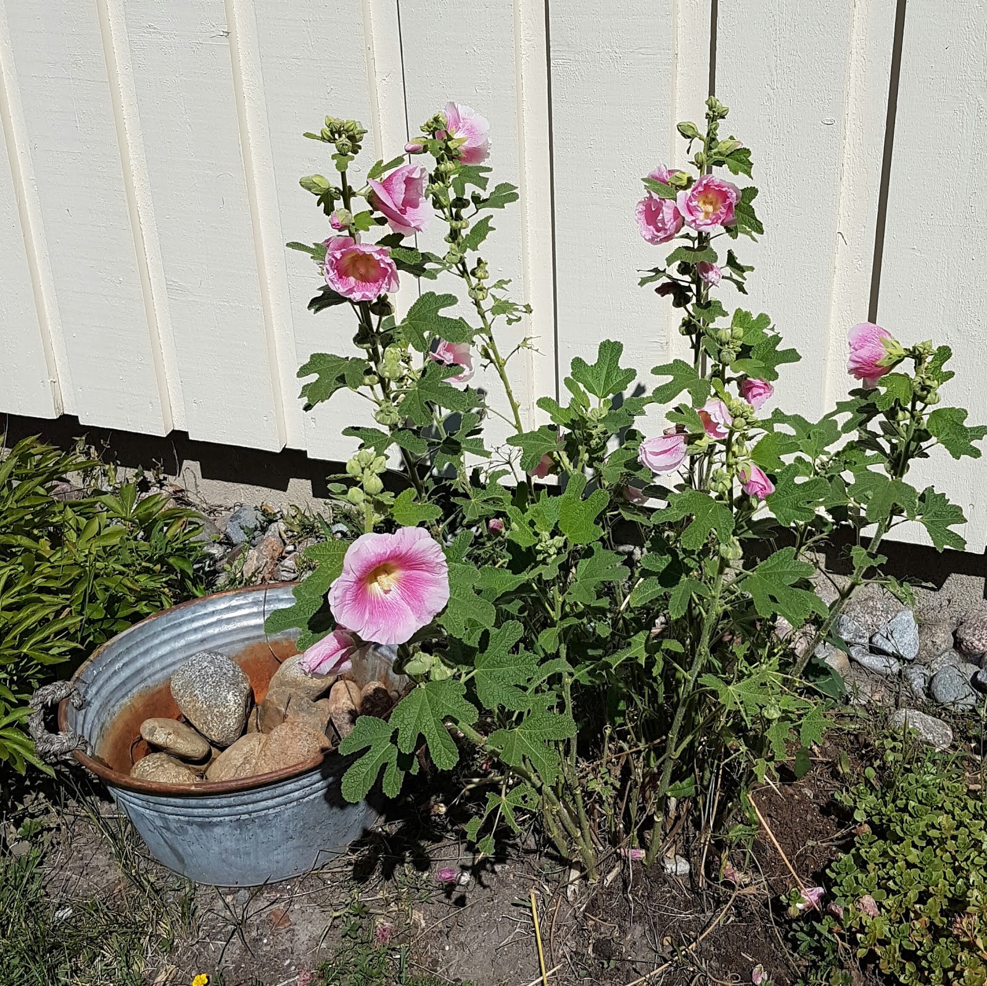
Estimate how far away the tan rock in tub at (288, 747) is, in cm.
262.3
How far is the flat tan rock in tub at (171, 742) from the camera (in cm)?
271.3
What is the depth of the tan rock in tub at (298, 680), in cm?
283.0
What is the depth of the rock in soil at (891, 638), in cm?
306.1
